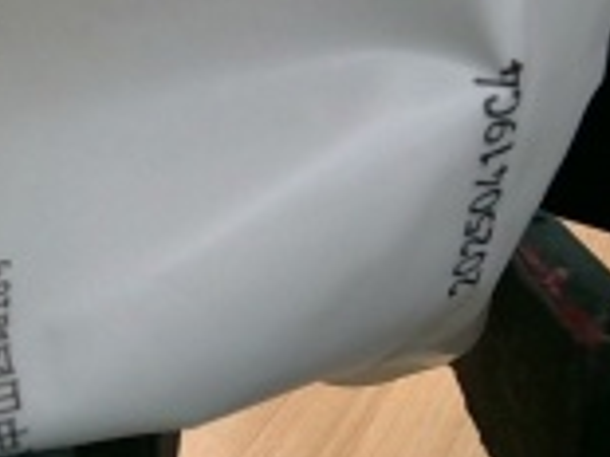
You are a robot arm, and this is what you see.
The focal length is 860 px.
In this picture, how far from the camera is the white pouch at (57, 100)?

~67 millimetres

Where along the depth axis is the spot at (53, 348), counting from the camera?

~61 millimetres

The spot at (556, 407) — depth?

~77 millimetres

